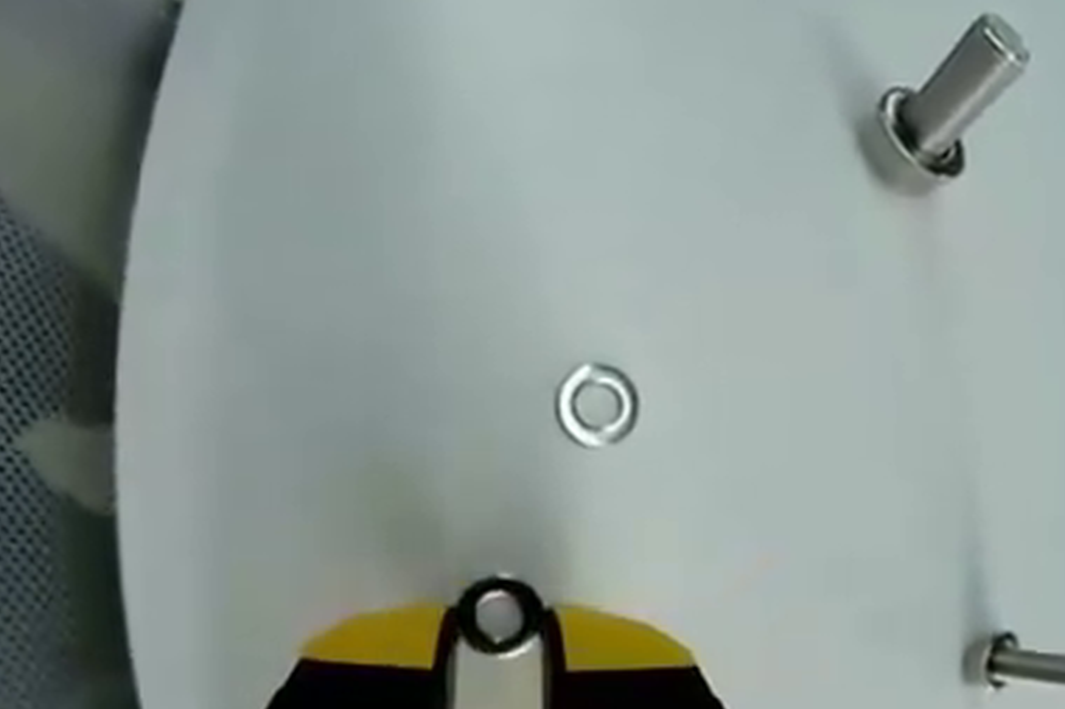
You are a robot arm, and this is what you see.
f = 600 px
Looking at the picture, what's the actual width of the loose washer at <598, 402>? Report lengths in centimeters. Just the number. 1.9
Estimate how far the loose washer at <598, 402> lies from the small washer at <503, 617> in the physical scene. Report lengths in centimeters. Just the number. 5.3
